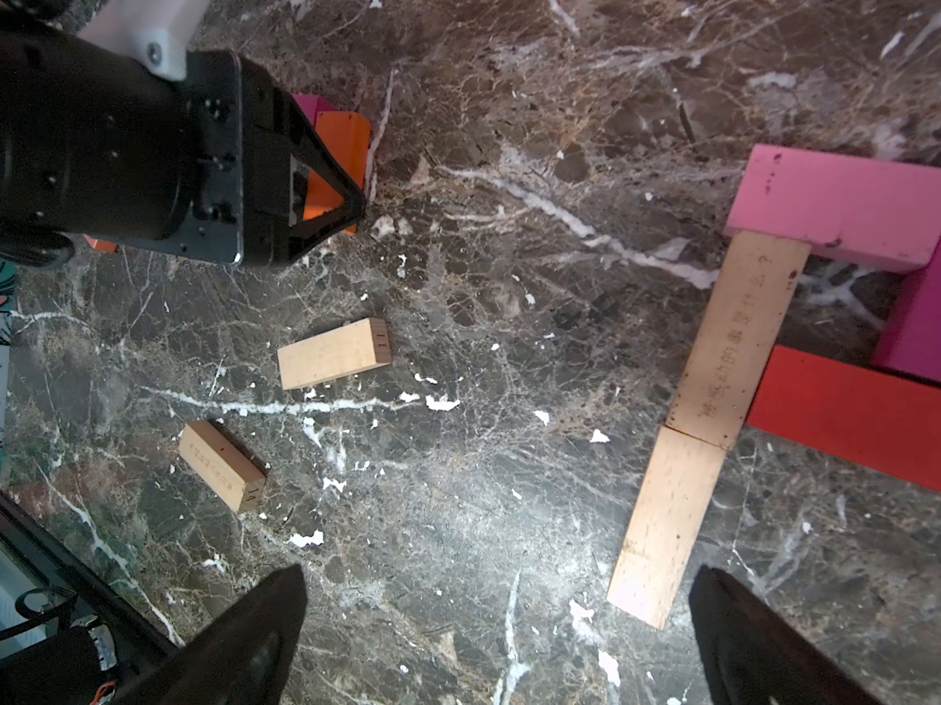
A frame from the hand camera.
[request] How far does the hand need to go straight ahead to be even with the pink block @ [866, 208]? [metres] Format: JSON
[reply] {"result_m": 0.08}
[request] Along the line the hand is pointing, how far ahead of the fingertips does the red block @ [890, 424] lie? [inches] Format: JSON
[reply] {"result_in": 2}
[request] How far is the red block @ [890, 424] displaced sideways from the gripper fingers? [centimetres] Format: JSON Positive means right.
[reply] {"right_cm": 13}
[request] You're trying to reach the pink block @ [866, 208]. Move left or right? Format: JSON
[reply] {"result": "right"}
